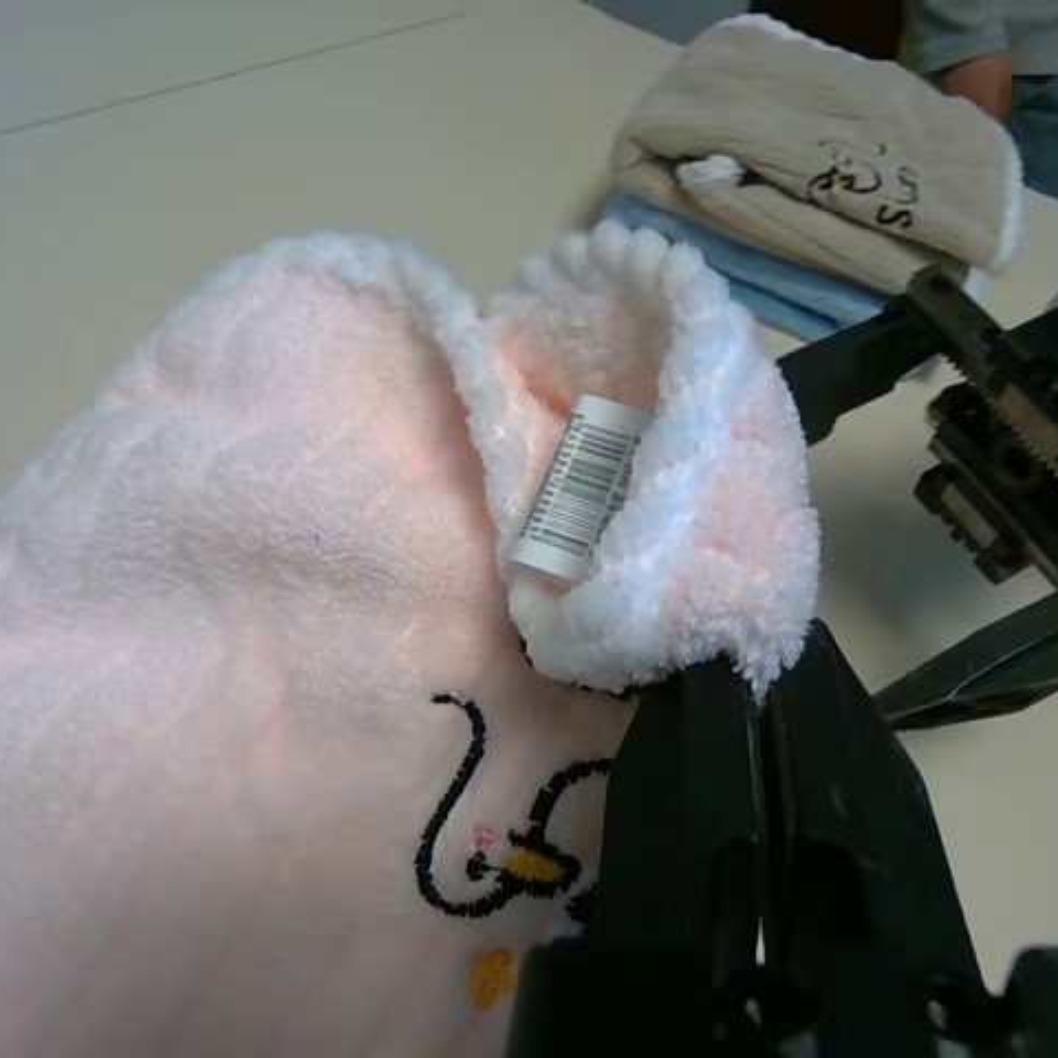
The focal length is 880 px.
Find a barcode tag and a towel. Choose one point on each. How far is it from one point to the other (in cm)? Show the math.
Barcode tag: at (578, 501), depth ≈ 11.1 cm
Towel: at (803, 148), depth ≈ 35.6 cm
Offset in the image plane ≈ 17.1 cm
Depth offset = 35.6 - 11.1 = 24.5 cm
Distance = √(offset in the image plane² + depth offset²) = √(17.1² + 24.5²) = 29.9 cm
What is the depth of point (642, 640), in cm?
9.7
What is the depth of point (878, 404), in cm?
37.0
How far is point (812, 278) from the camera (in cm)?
37.5
